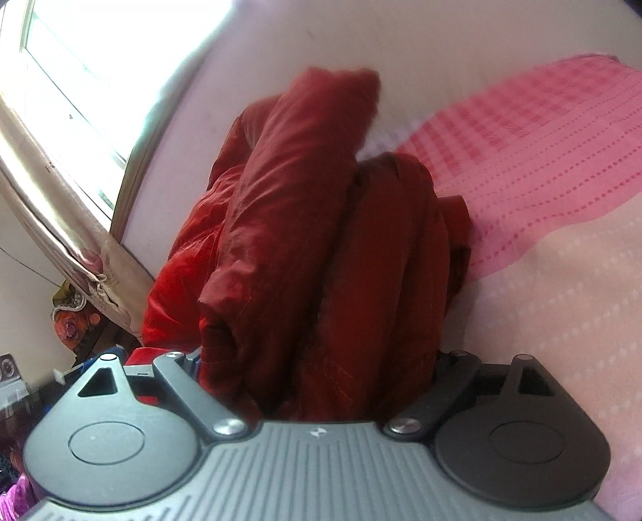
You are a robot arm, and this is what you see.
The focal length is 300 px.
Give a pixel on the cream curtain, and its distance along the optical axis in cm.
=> x=68, y=209, 77 cm
